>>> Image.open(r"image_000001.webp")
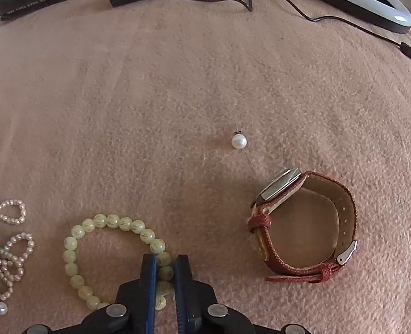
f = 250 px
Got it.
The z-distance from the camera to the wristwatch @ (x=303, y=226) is 131 mm.
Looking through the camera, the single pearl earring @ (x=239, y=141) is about 150 mm away.
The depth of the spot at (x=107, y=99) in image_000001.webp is 174 mm.
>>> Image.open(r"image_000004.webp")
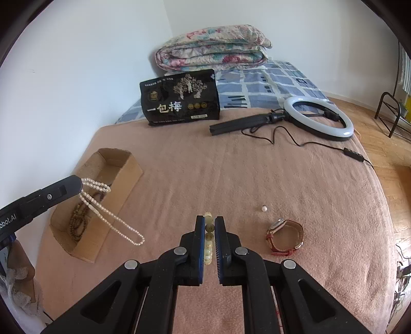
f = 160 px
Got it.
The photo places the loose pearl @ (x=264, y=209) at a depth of 250 mm.
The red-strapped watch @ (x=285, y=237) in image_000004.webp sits 217 mm from the camera.
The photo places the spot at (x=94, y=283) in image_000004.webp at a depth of 203 mm.
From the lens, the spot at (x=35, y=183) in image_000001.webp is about 143 mm away.
